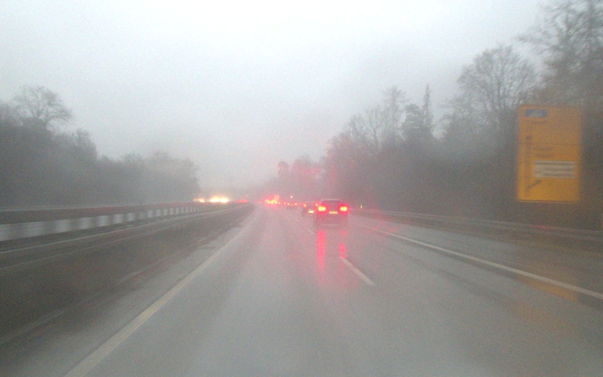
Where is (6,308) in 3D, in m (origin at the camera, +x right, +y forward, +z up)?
(-3.17, 6.70, -1.24)

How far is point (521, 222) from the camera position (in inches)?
1052

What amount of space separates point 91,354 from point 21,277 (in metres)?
3.09

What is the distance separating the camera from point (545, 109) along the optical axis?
26793 millimetres

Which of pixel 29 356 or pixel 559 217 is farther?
pixel 559 217

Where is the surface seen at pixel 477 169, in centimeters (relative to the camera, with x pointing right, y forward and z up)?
(770, 2726, 77)

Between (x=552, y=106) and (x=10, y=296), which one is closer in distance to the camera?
(x=10, y=296)

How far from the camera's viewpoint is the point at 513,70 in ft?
87.9

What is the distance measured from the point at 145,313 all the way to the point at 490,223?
21.4 metres

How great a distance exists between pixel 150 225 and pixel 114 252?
6.53 m

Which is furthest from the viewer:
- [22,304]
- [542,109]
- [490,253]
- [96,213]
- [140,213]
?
[490,253]

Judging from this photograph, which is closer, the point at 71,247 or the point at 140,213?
the point at 71,247

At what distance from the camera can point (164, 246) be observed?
15507 mm

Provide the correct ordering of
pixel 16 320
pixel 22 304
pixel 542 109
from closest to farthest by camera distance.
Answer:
pixel 16 320 → pixel 22 304 → pixel 542 109

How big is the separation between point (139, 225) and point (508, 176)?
54.4ft

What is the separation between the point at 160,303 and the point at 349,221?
26666mm

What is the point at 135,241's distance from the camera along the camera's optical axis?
1439 centimetres

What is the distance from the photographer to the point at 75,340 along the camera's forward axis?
6.77m

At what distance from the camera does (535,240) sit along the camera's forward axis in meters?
26.7

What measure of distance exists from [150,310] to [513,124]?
21.9 m

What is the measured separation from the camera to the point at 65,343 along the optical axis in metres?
6.86

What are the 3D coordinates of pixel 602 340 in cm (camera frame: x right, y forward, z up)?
(1250, 2574, -601)

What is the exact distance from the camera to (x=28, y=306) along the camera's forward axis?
7.07 meters
